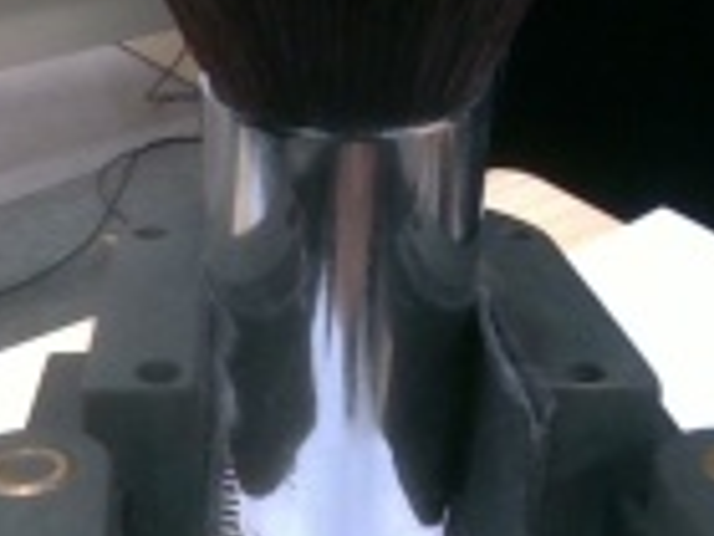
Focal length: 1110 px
Question: I want to know how far the spot at pixel column 68, row 43 is from the camera.
A: 17.6 cm
B: 37.3 cm
C: 167.9 cm
D: 79.1 cm
Answer: C

Question: From where this photo was taken, how far away is the spot at pixel column 155, row 477?
A: 3.7 cm
B: 7.6 cm
Answer: B

Question: Find the distance between the brush near column 364, row 74 and the camera.
A: 17.1 cm
B: 4.9 cm
C: 11.3 cm
D: 7.4 cm
Answer: D

Question: How far away from the viewer does the spot at pixel column 257, row 7 sit?
A: 3.3 cm
B: 7.2 cm
Answer: B

Question: If you measured straight from the brush near column 364, row 74 to the spot at pixel column 155, row 477 with a ruler, what would you get?
A: 5.1 cm
B: 1.2 cm
C: 1.9 cm
D: 3.1 cm
Answer: D

